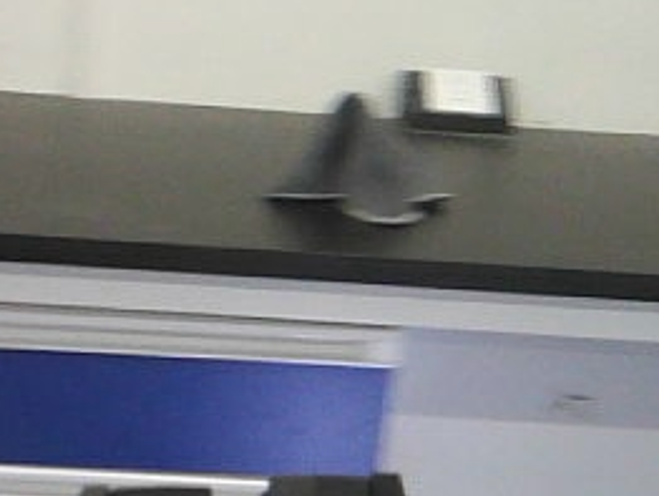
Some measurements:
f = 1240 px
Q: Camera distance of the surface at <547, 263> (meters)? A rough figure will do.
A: 1.07 meters
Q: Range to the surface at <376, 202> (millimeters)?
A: 1153 millimeters
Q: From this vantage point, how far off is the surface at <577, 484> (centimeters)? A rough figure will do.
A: 152 centimeters
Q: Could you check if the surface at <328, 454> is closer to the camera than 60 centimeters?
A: no
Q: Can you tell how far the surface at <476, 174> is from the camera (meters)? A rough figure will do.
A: 1.40 meters
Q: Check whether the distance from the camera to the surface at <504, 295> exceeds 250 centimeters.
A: no
